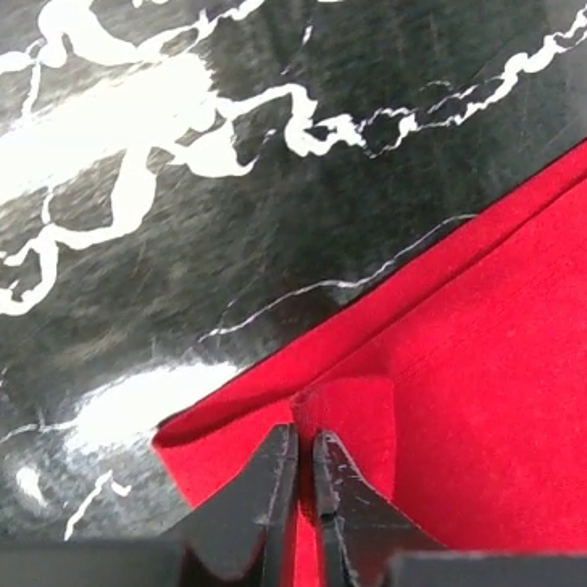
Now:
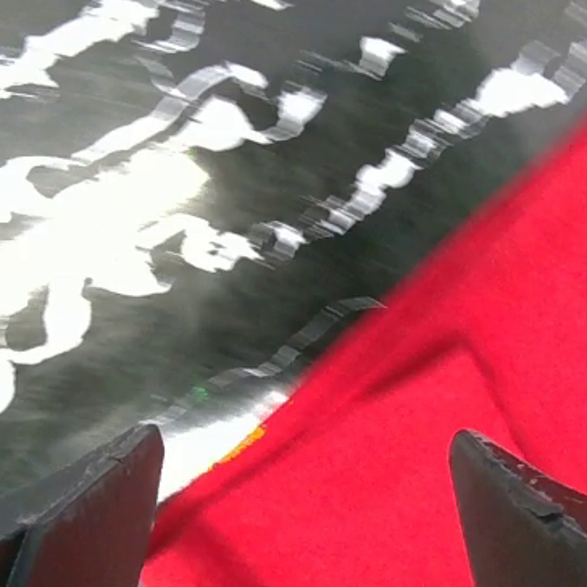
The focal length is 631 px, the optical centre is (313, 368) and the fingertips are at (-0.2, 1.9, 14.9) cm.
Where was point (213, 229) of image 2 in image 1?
[312, 101]
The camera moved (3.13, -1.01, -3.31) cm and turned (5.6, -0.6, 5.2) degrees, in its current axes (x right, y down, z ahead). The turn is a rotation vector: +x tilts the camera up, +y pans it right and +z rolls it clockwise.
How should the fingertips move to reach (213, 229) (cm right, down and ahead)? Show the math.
Same point in image 1: (312, 101)
Lens distortion: small
With the camera's turn undone = (312, 101) rotated by (-5.6, 0.6, -5.2) degrees = (298, 172)
Shift in x = 298 − 213 = 85 px
Pixels from centre = 298 − 313 = -15 px
Depth = (focal length × move right − pixels from centre × move ahead) / shift = (631 × 3.13 − (-15) × (-3.31)) / 85 = (1975.03 − 49.65) / 85 = 1925.38 / 85 = 22.7 cm
Right of the camera = (x − centre x) × depth / focal length = (213 − 313) × 22.7 / 631 = -3.6 cm
Down from the camera = (y − centre y) × depth / focal length = (229 − 368) × 22.7 / 631 = -5.0 cm
From the fingertips = (right, down, depth) − fingertips = (-3.6, -5.0, 22.7) − (-0.2, 1.9, 14.9) = (-3.4, -6.9, 7.8) cm
Is that point where the fingertips would close? no
